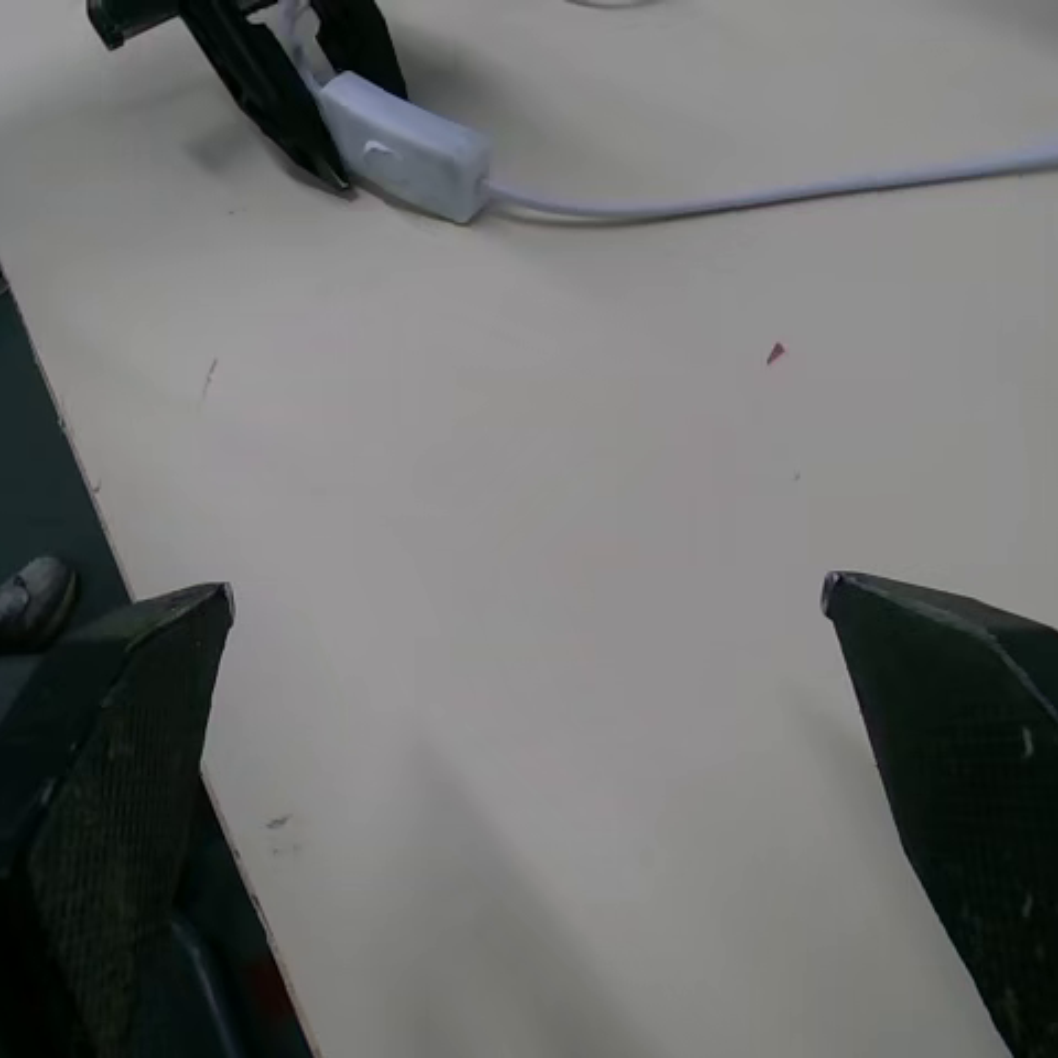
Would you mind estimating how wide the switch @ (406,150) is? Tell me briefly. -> The span of the switch @ (406,150) from edge to edge is 2.8 cm.
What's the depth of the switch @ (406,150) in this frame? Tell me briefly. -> In this image, the depth of the switch @ (406,150) is roughly 25.2 cm.
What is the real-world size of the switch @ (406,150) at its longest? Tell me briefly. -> Based on the photo, the length of the switch @ (406,150) is estimated at 5.9 cm.
